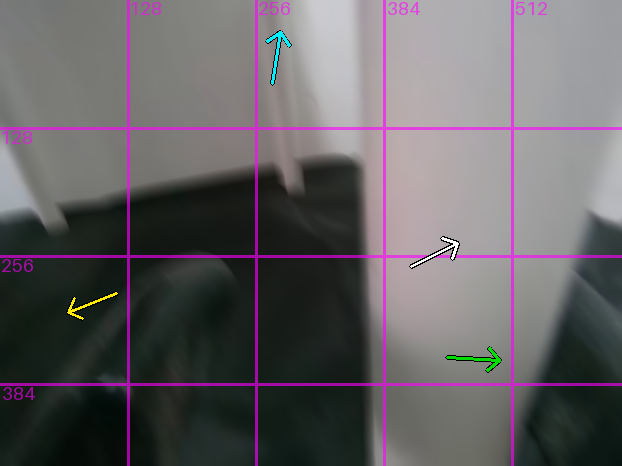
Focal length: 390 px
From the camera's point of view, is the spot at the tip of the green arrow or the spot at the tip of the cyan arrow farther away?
That's the spot at the tip of the cyan arrow.
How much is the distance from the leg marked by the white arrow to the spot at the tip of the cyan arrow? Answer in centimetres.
Around 57.6 centimeters, point to point.
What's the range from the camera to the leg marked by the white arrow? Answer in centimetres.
Approximately 6.0 centimeters.
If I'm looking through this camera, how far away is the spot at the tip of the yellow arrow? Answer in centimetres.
Around 31.9 centimeters.
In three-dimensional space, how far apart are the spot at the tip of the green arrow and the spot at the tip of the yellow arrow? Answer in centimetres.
It's about 34.6 centimeters.
